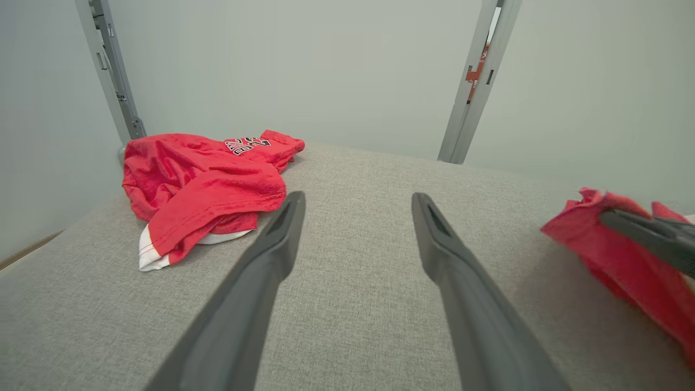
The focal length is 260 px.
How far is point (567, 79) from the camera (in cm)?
61.7
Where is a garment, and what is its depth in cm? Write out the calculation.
Pixel: (220, 174)
Edge pixels: (131, 207), (280, 176)
Apparent size = √((280 - 131)² + (207 - 176)²) = 152 px
Real size ≈ 15.0 cm
Distance = focal length × real size / apparent size = 260 × 15.0 / 152 = 25.7 cm
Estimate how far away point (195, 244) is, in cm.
24.9
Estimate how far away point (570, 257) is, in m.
0.272
